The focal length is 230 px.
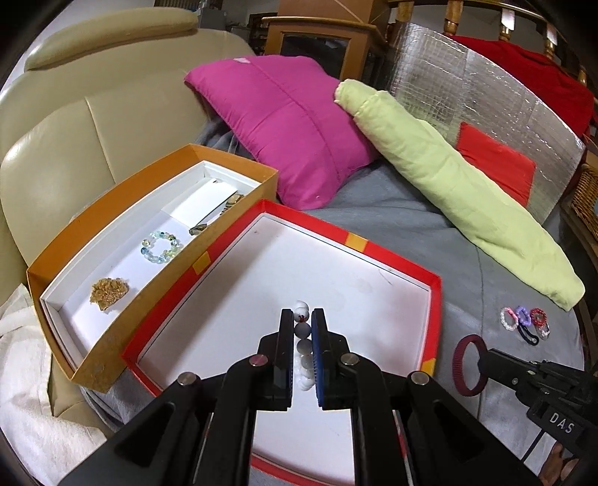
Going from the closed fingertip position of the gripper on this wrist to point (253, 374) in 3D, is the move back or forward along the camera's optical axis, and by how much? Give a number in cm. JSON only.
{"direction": "back", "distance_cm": 5.9}

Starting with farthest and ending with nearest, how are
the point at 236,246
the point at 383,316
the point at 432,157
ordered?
the point at 432,157
the point at 236,246
the point at 383,316

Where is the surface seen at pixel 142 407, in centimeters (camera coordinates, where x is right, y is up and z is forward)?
(-15.6, -15.0, 15.1)

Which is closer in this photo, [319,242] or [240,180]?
[319,242]

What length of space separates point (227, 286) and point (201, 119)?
0.376 meters

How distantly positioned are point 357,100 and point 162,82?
0.397 m

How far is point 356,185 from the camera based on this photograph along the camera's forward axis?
16.53 inches

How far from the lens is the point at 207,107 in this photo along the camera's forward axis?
39.2cm

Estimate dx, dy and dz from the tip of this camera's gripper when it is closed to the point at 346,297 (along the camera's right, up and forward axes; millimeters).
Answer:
(53, -11, 119)

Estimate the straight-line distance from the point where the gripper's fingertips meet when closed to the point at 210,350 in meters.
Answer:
0.120

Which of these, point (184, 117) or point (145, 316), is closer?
point (145, 316)

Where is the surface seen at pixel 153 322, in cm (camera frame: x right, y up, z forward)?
(-14.3, -6.5, 18.7)

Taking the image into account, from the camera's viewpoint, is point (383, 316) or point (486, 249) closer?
point (383, 316)

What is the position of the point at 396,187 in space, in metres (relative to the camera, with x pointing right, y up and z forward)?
(0.209, 0.146, 0.442)

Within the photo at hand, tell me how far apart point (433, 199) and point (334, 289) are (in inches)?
12.05

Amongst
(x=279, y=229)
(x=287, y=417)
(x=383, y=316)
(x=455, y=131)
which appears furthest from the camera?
(x=455, y=131)

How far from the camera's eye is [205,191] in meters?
0.334

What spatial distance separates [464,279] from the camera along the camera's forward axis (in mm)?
310

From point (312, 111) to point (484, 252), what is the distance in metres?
0.459

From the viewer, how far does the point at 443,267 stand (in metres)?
0.321

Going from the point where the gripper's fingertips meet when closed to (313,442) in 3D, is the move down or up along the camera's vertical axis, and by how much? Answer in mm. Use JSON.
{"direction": "down", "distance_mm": 125}

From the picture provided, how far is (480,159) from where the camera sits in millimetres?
648

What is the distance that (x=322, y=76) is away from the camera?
1.308 feet

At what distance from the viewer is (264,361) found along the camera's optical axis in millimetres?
78

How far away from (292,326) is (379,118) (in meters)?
0.397

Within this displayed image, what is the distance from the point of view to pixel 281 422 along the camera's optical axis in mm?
161

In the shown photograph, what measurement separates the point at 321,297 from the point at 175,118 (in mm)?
426
